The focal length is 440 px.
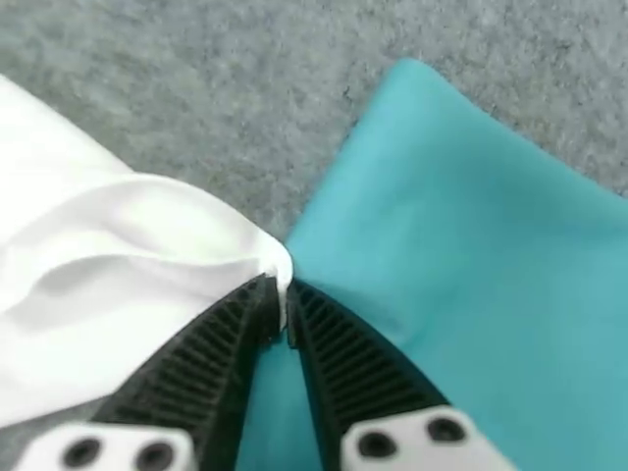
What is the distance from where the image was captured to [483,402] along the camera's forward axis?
0.136m

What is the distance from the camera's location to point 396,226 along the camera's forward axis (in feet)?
0.410

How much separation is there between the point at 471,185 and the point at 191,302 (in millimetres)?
84

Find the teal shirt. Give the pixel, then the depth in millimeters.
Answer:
(472, 265), 133 millimeters

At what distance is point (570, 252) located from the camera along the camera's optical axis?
13.6cm

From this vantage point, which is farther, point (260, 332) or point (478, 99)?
point (478, 99)

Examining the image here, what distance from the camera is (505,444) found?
138 mm

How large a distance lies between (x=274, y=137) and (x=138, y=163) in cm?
3.6

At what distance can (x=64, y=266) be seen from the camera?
10.6 centimetres

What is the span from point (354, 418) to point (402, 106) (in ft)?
0.258

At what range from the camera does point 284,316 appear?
0.124 metres

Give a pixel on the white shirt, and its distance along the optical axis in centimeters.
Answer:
[107, 281], 11.0 centimeters

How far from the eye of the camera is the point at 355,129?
12.3cm

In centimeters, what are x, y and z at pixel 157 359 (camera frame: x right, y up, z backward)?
(-3.1, -2.7, -9.2)

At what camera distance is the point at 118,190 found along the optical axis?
109 mm

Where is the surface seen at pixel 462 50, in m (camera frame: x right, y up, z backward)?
(0.047, 0.055, -0.137)

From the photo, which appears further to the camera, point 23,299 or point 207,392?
point 23,299

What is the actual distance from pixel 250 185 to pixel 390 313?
0.175ft
